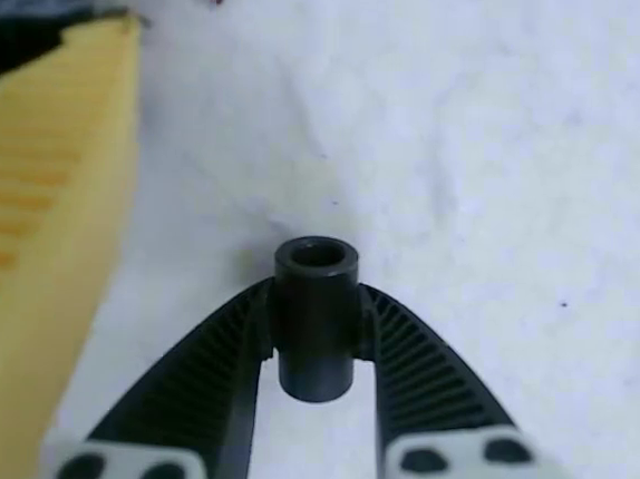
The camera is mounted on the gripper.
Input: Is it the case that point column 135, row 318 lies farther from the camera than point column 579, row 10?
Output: Yes.
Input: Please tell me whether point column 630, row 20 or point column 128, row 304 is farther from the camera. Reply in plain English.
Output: The more distant is point column 128, row 304.
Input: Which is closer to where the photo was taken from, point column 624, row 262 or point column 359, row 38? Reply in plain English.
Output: Should be point column 359, row 38.
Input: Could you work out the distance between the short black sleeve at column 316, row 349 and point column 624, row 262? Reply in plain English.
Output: Best guess: 0.087 meters.
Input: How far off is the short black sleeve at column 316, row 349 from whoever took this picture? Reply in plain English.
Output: Roughly 0.119 meters.
